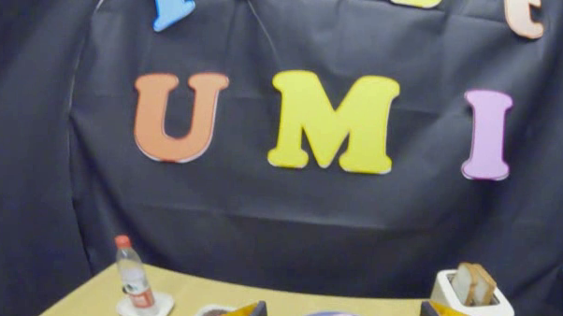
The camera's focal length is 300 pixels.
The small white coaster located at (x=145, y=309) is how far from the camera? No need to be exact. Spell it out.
Fifty-four centimetres
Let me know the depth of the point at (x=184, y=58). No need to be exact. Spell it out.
Eighty-eight centimetres
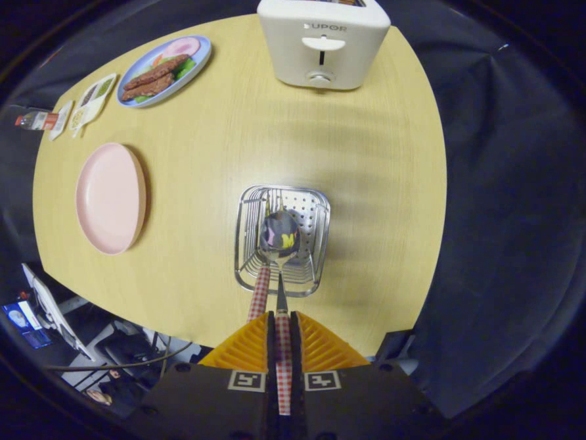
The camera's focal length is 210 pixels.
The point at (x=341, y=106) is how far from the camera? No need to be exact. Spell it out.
Twenty-six centimetres
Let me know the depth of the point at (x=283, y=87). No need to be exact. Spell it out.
Twenty-six centimetres
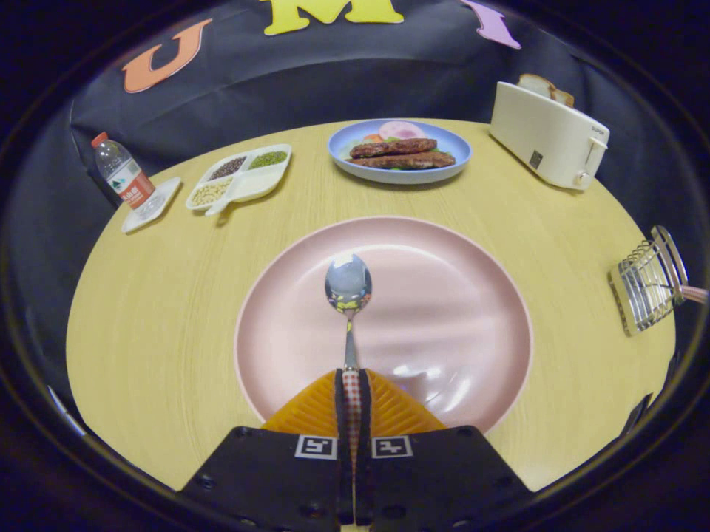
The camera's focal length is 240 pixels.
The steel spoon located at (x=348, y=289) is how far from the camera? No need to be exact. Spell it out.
Eighteen centimetres
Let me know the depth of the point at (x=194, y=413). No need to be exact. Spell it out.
Twelve centimetres
